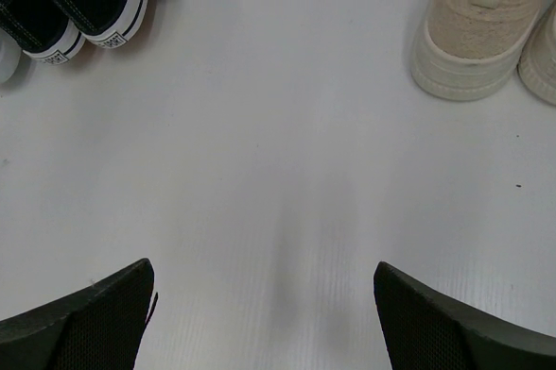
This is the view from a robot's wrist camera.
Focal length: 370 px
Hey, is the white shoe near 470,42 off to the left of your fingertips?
No
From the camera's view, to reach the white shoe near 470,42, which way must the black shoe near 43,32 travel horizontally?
right
